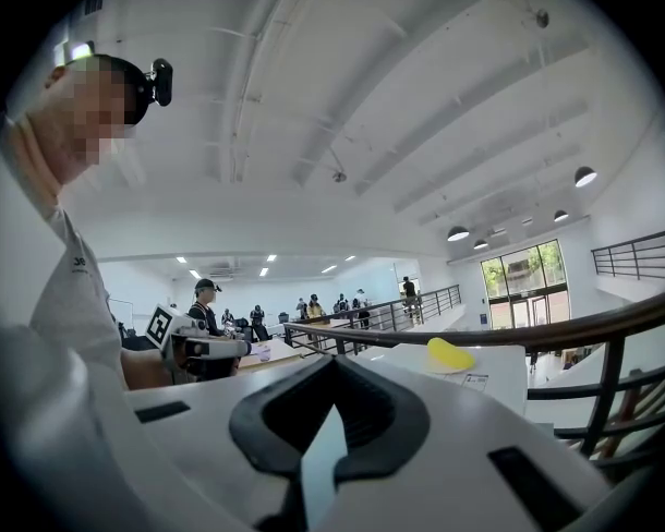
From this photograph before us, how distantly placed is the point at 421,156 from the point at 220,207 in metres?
3.805

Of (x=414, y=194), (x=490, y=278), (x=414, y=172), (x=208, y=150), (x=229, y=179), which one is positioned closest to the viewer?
(x=208, y=150)

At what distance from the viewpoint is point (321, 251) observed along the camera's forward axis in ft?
10.010

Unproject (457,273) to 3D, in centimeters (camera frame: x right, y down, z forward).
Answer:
(558.0, 29.4, 627.8)

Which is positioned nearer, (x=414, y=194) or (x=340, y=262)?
(x=414, y=194)

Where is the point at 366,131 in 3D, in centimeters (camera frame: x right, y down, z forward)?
(54.3, -218.9, 221.1)

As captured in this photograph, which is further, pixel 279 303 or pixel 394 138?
pixel 279 303

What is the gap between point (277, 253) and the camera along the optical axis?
2.602 metres

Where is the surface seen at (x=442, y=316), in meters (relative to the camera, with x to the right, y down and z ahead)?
(3.646, 1.681, 4.716)

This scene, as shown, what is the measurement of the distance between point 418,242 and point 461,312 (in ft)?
11.819

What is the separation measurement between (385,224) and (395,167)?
1.497 metres

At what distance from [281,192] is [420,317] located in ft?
15.804

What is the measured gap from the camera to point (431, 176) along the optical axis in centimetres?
333.3

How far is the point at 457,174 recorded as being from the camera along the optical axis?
9.833 ft

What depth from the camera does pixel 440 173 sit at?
10.673ft

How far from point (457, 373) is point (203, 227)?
9.673ft

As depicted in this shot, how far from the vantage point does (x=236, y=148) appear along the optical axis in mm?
1727

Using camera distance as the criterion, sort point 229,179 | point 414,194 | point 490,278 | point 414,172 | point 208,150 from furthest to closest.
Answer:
1. point 490,278
2. point 414,194
3. point 414,172
4. point 229,179
5. point 208,150

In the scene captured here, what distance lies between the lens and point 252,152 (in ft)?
6.747

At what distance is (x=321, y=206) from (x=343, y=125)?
158.8cm

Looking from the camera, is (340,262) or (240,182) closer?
(240,182)

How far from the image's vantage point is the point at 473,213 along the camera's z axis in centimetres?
448.6

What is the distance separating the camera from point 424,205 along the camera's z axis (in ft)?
14.252
